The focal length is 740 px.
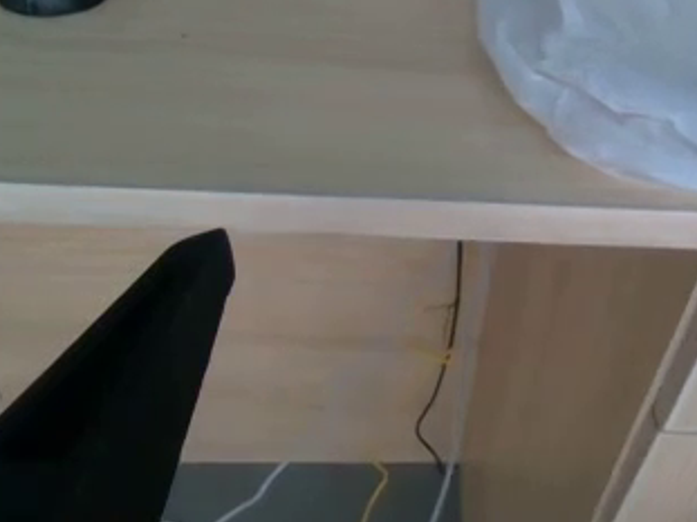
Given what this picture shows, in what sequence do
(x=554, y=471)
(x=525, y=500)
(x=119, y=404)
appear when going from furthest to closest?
(x=525, y=500), (x=554, y=471), (x=119, y=404)

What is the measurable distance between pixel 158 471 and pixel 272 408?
112.0 cm

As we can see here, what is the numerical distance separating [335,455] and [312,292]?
1.281 feet

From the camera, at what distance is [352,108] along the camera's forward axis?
0.354 metres

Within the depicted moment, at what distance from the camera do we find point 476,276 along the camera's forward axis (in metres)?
0.978

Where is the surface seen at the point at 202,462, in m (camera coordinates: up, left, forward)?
(-0.347, 0.241, 1.301)

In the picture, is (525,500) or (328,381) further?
(328,381)

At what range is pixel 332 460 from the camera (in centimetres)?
128.8

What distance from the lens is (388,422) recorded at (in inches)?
47.28

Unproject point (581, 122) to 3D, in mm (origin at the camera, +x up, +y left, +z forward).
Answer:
(62, -105, 318)

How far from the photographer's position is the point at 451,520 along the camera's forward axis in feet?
3.890

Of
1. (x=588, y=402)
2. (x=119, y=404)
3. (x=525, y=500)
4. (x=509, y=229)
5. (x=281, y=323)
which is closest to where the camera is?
(x=119, y=404)

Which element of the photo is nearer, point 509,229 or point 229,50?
point 509,229

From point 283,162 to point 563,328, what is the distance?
0.363 metres

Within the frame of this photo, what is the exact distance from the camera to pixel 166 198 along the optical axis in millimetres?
314

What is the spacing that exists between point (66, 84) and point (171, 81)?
47 millimetres

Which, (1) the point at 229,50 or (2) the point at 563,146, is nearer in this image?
(2) the point at 563,146

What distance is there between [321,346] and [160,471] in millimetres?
997

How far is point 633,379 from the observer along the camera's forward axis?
0.438m

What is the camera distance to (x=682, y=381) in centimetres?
37.9

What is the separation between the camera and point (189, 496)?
1.261 metres

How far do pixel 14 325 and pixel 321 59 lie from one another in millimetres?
859

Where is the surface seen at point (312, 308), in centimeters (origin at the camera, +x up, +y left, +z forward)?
(-6.7, 4.4, 104.6)
